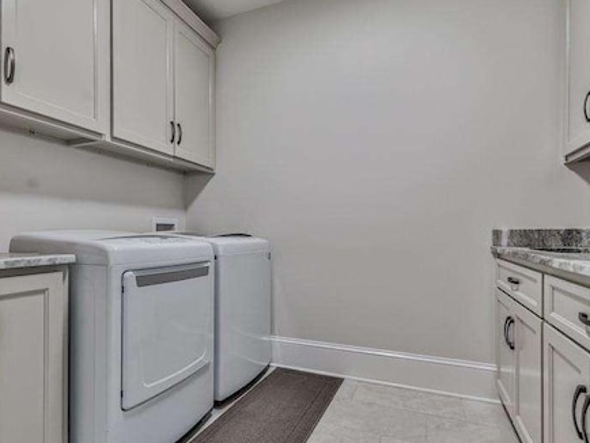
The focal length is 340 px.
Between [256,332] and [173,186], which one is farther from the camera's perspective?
[173,186]

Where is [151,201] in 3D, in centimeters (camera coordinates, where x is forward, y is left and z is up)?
(248, 96, 14)

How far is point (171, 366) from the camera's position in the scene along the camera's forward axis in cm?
153

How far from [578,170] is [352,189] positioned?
124cm

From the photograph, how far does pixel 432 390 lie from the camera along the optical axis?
190 cm

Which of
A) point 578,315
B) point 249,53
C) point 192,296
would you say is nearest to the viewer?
point 578,315

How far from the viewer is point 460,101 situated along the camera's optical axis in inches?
72.6

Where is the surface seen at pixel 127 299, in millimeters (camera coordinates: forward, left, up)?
(1355, 609, -290)

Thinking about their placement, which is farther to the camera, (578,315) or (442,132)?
(442,132)

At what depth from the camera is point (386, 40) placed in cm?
203

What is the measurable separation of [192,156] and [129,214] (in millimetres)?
537

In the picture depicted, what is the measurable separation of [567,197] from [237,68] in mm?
2304

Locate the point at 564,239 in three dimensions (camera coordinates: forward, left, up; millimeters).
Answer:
(1624, -1444, -98)

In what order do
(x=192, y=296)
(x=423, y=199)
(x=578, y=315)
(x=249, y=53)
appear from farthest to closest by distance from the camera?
(x=249, y=53) → (x=423, y=199) → (x=192, y=296) → (x=578, y=315)

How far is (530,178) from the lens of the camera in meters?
1.69

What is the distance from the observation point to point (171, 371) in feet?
5.03

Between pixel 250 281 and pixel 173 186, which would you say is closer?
pixel 250 281

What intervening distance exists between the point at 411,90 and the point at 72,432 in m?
2.28

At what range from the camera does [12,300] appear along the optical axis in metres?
1.20

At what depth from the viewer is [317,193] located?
226 centimetres

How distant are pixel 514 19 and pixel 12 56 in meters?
2.36

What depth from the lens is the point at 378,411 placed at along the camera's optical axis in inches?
69.2

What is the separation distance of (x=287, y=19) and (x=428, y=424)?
262cm
